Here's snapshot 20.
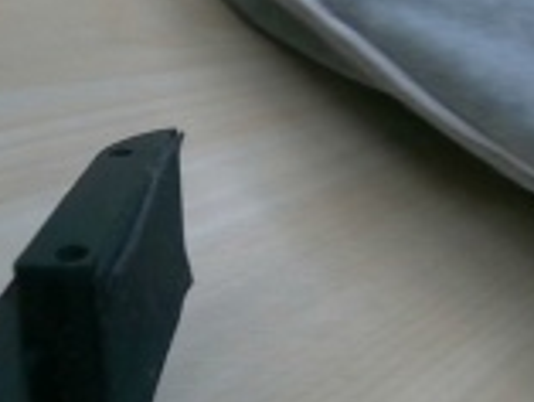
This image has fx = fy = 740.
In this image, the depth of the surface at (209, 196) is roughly 15.5 centimeters.
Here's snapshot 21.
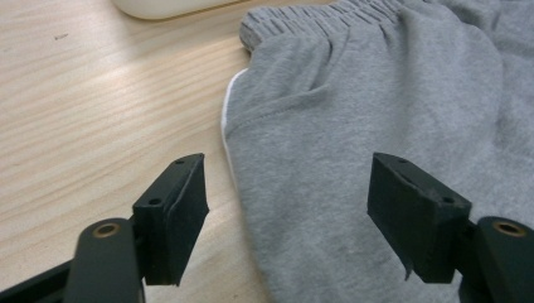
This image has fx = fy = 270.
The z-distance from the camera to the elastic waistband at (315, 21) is 21.5 centimeters.
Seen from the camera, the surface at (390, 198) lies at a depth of 8.3 centimeters.
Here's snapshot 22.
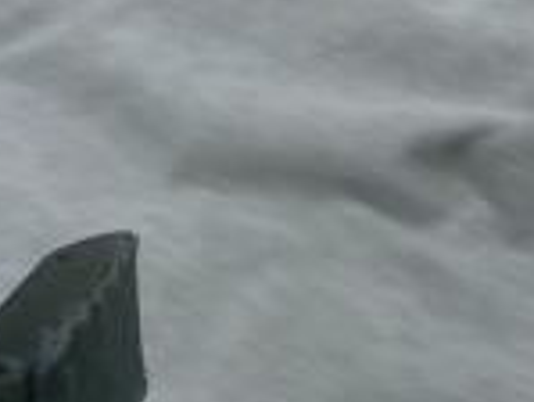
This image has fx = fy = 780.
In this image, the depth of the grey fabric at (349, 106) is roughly 22.6 centimeters.
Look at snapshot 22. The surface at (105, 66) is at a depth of 24.4 centimeters.
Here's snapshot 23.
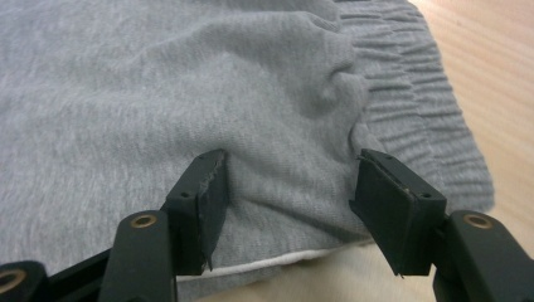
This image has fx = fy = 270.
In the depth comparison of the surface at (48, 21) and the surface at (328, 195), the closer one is the surface at (328, 195).
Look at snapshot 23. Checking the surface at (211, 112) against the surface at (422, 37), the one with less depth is the surface at (211, 112).
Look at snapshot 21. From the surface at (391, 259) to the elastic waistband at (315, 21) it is 17.9 centimeters.
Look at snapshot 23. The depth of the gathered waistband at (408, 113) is 12.4 centimeters.
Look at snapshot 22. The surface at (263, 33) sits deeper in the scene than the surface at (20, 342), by 17.4 centimeters.
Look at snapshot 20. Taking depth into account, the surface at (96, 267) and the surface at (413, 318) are 10.7 centimeters apart.
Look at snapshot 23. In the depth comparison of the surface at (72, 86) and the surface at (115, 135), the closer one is the surface at (115, 135).
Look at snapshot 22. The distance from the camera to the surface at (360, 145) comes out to 21.7 centimeters.
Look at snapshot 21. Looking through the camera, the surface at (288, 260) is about 11.2 centimeters away.
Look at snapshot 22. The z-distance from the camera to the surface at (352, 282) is 19.2 centimeters.
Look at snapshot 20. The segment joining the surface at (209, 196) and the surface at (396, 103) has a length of 6.5 centimeters.
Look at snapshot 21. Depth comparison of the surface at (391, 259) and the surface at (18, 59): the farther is the surface at (18, 59).
